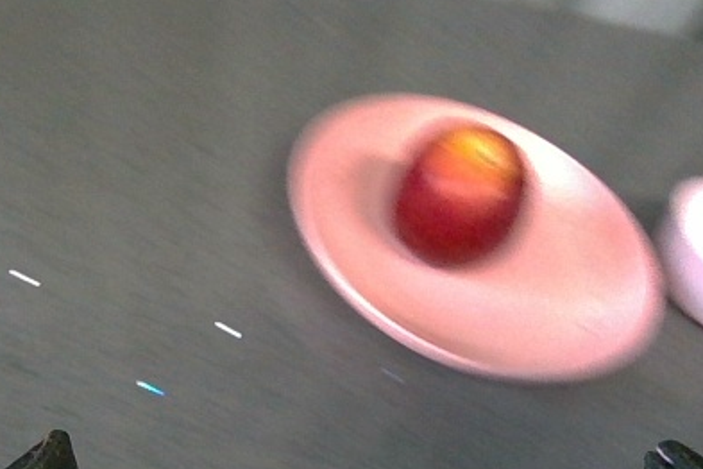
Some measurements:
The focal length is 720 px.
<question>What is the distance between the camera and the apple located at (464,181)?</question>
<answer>37.5cm</answer>
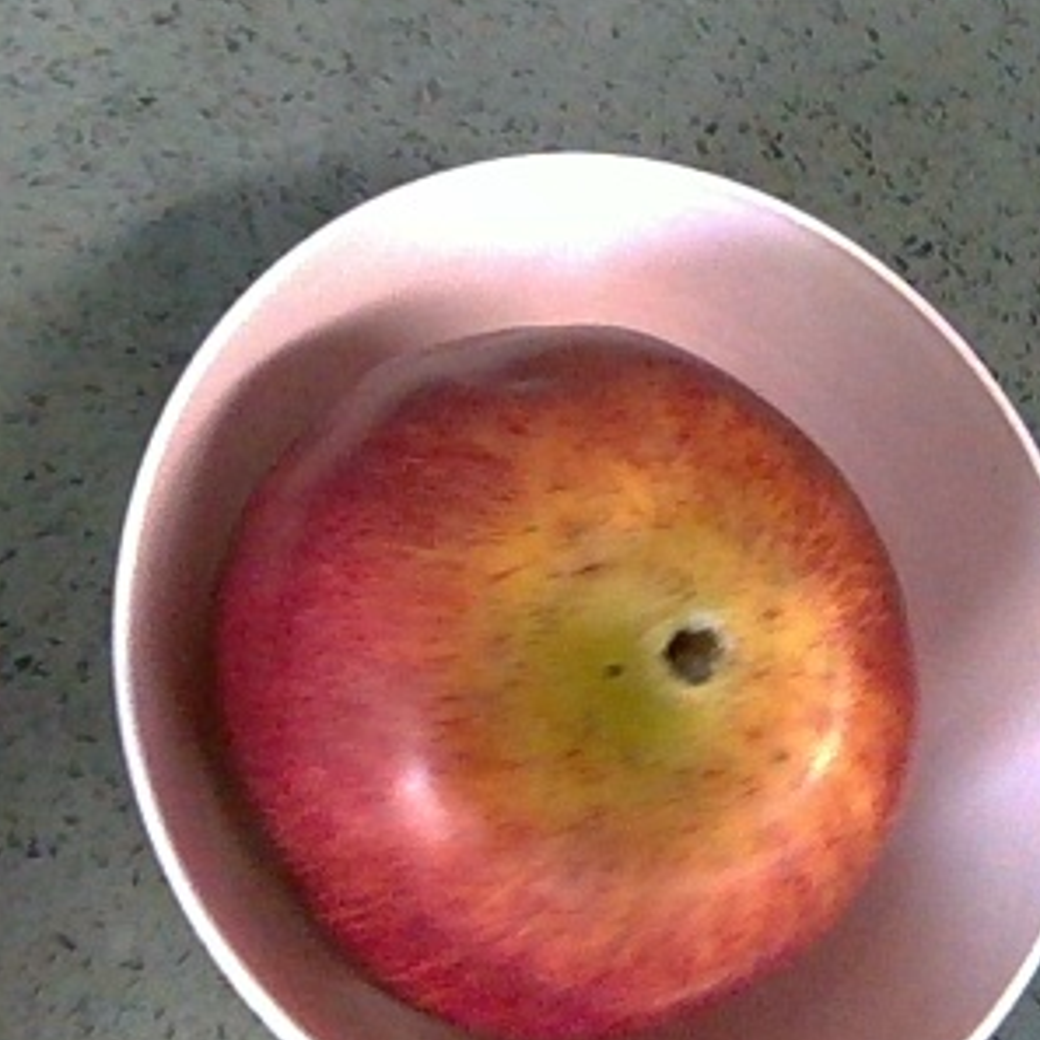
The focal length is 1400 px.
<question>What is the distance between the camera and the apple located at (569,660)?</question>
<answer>13.7cm</answer>
